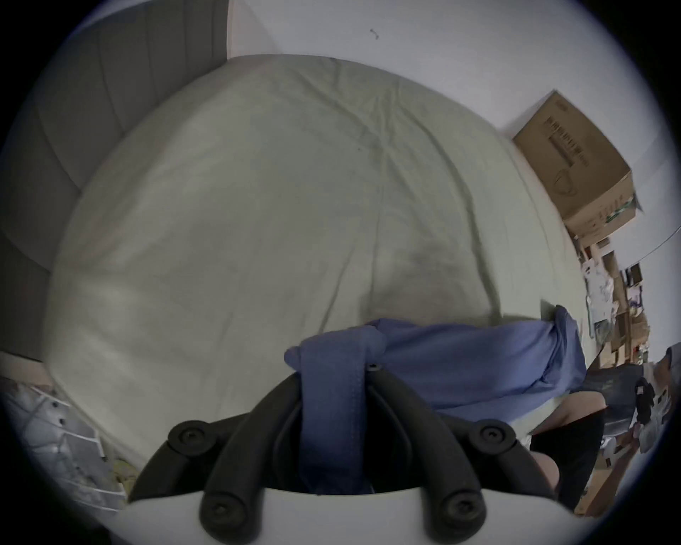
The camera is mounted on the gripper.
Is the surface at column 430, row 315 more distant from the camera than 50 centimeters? No.
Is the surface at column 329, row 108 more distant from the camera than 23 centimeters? Yes.
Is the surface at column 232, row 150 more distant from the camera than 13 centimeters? Yes.
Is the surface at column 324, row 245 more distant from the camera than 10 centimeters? Yes.
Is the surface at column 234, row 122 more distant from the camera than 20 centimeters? Yes.
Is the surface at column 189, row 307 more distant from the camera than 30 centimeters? No.
